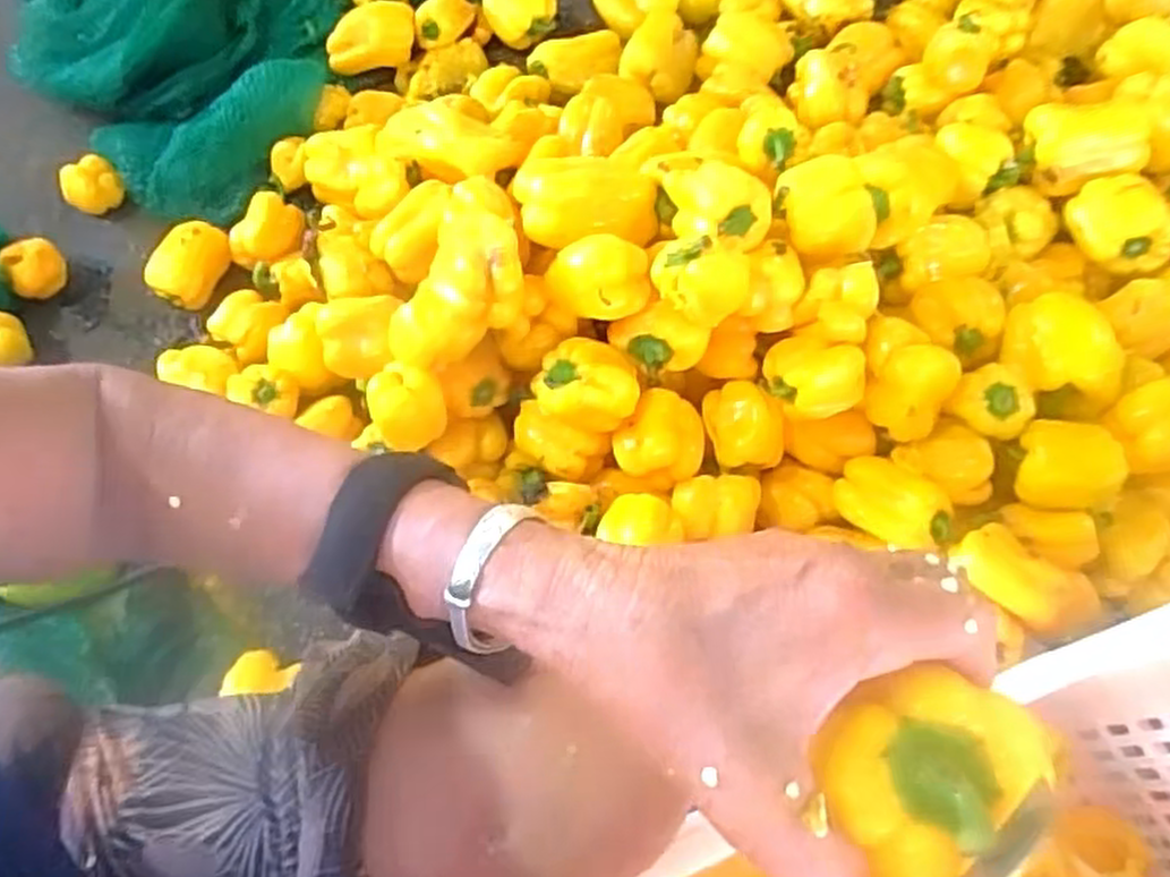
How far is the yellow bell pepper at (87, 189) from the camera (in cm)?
100.3
